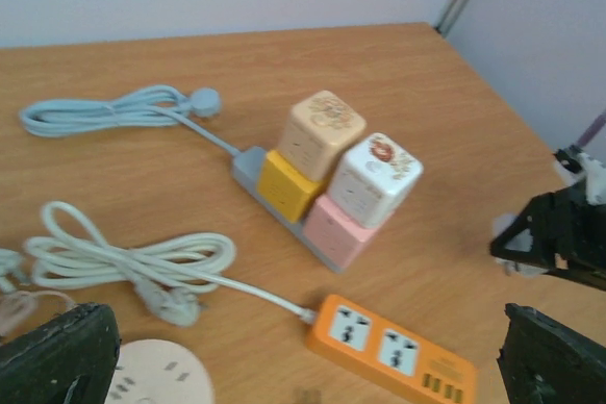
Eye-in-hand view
Suppose the white cube socket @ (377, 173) were carried across to the other side of the gripper. Would the gripper then be to the left of it, as the camera sees it? -> no
Coming at the white cube socket from the side nearest the gripper: is that from the left or right in the image? -> left
To crop the orange power strip out of the photo while keeping the white cube socket, which edge should you trim from: bottom or top? -> bottom
